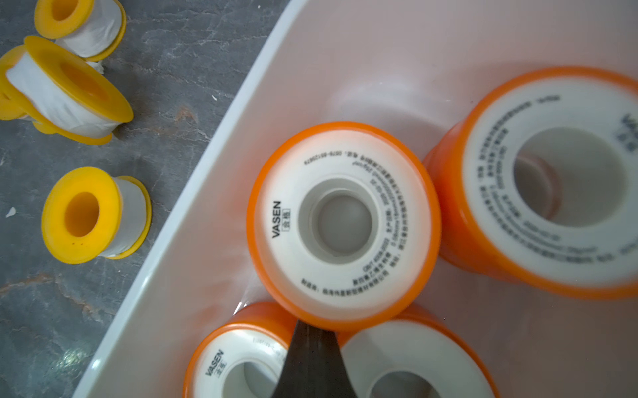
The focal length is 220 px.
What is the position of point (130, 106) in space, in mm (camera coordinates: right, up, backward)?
(-143, 67, -175)

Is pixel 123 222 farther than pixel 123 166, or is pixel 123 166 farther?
pixel 123 166

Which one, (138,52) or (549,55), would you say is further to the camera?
(138,52)

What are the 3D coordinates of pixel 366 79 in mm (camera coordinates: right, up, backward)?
(32, 65, -131)

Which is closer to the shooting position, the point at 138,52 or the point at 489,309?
the point at 489,309

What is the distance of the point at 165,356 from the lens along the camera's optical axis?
102 mm

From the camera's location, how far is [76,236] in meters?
0.144

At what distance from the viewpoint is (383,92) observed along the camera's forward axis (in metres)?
0.133

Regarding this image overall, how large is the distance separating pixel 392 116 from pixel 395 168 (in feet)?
0.204

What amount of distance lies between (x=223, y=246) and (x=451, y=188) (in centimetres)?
9.9

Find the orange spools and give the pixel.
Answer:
(341, 224)

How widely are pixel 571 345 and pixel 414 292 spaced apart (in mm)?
99

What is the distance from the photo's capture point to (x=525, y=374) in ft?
0.353

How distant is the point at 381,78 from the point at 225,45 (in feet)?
0.392

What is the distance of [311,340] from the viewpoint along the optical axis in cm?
7.6

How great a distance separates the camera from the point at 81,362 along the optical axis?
0.157m

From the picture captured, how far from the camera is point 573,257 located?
0.068m

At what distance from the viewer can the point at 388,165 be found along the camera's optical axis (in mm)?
84
